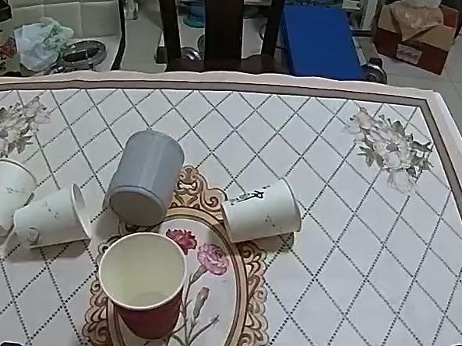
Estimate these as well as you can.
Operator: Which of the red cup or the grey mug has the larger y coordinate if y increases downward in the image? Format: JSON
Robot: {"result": "the red cup"}
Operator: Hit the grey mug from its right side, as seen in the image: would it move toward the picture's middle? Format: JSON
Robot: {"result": "no"}
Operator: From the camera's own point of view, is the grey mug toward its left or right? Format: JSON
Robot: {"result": "left"}
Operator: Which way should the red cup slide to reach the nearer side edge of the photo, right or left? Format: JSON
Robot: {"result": "left"}
